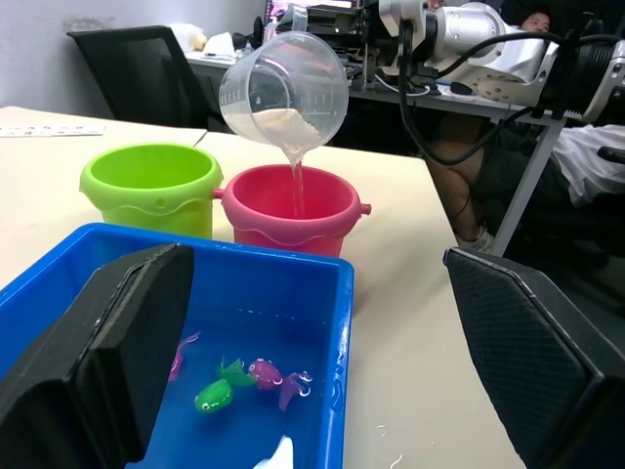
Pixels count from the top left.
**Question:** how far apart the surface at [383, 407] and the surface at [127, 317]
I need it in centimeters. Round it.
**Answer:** ~24 cm

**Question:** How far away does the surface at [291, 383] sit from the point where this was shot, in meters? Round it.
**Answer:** ~0.26 m

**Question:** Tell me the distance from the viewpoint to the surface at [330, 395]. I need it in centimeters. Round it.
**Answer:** ~19 cm

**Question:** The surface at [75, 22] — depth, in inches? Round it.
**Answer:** ~33 in

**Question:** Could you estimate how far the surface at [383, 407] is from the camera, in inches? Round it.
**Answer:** ~10 in

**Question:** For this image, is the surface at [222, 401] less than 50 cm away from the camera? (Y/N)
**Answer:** Y

